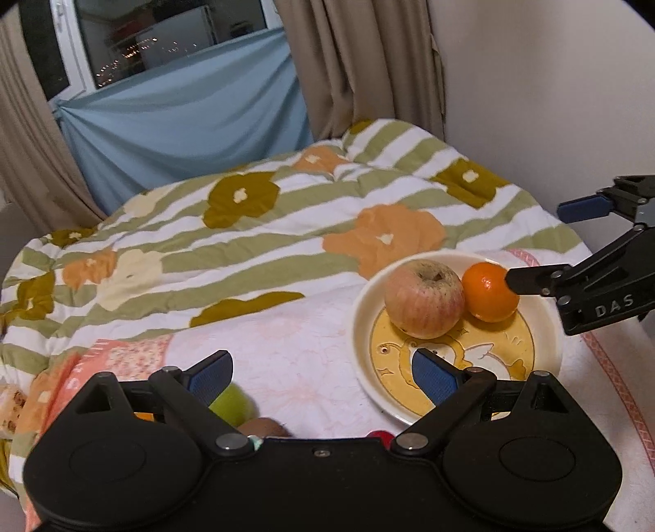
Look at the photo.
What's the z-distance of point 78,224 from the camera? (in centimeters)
About 112.3 centimeters from the camera.

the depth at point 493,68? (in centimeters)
I'd estimate 74.6 centimeters.

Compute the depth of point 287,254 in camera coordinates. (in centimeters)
It's about 68.1 centimeters away.

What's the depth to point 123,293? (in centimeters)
Roughly 71.1 centimeters from the viewpoint.

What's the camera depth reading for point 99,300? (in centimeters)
Roughly 70.9 centimeters from the viewpoint.

